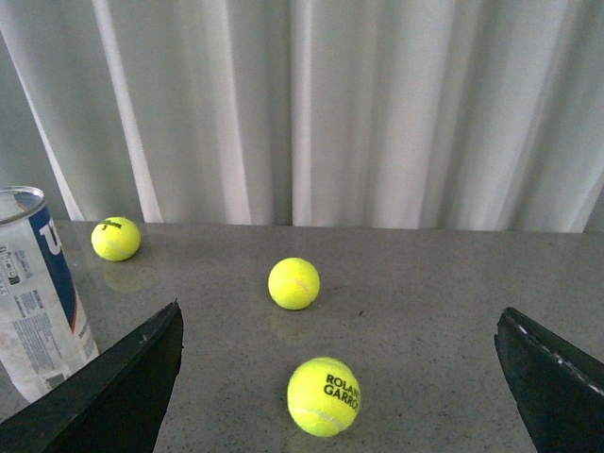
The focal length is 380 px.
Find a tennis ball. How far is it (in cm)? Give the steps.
Position in the image: (324, 392)
Edge pixels: (306, 362), (340, 430)
Size in pixels = sqrt((340 - 306)**2 + (430 - 362)**2) = 76 px
Real size ~ 6.5 cm
Distance from the camera = focal length * real size / size in pixels = 380 * 6.5 / 76 = 32.5 cm
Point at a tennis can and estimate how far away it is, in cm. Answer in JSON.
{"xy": [47, 342], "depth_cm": 32.4}
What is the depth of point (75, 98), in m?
0.612
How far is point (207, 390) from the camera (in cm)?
39.6
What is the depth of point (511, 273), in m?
0.585
